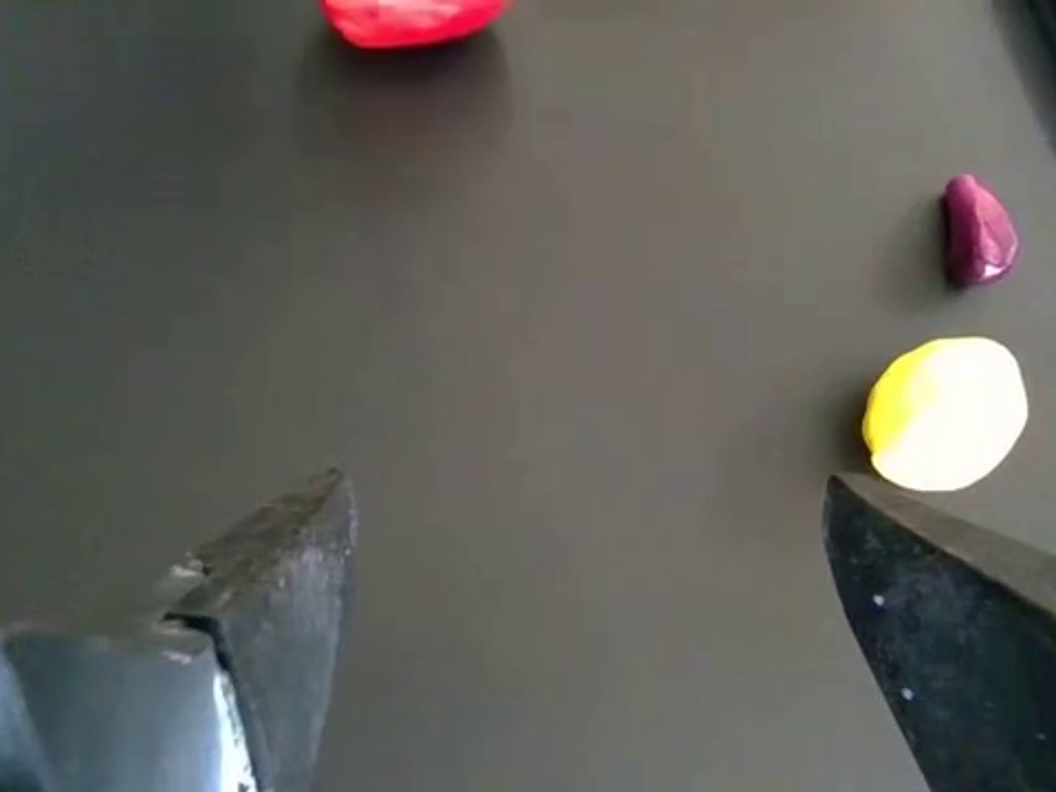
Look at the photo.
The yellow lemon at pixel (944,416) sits 25.5 cm from the camera.
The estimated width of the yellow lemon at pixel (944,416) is 5.6 cm.
